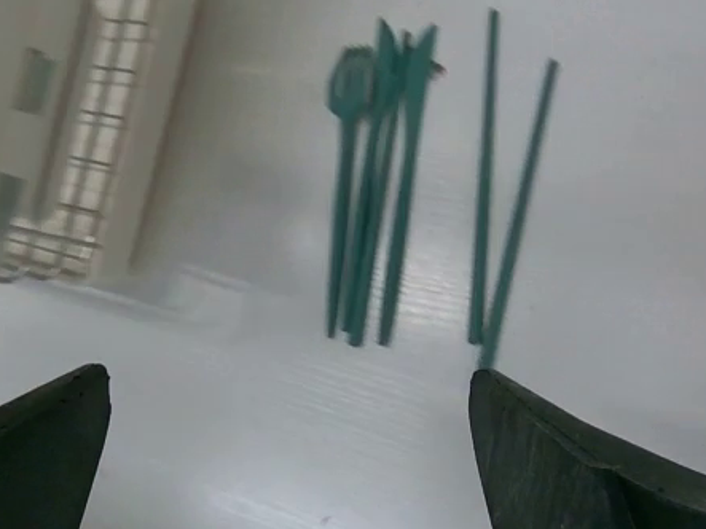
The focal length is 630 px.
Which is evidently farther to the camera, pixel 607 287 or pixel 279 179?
pixel 279 179

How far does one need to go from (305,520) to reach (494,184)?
0.734 feet

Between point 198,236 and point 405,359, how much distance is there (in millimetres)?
160

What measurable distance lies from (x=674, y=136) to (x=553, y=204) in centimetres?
6.6

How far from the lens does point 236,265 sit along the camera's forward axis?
398 mm

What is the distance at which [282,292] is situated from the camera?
386 millimetres

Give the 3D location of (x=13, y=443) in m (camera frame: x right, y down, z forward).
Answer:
(-0.056, 0.030, 0.098)

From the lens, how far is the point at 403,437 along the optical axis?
35.2cm

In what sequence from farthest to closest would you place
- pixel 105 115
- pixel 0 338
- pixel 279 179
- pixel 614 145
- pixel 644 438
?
pixel 0 338, pixel 279 179, pixel 105 115, pixel 614 145, pixel 644 438

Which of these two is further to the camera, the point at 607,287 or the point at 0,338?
the point at 0,338

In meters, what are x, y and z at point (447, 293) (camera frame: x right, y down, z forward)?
(0.052, 0.017, 0.355)

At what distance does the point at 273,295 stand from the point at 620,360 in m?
0.20

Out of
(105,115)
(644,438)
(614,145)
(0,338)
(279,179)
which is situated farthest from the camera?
(0,338)

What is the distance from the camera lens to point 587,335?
13.00 inches

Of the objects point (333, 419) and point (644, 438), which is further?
point (333, 419)

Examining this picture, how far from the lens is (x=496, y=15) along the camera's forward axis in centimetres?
36.7

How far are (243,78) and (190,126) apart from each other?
0.157 feet

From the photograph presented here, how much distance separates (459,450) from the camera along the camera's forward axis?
0.34 metres

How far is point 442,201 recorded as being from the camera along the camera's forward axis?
36.3cm

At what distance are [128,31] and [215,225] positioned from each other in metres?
0.13

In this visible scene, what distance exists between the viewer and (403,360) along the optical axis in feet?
1.17

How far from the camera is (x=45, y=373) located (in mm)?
436

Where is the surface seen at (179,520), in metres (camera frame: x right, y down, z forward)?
(-0.113, 0.166, 0.389)
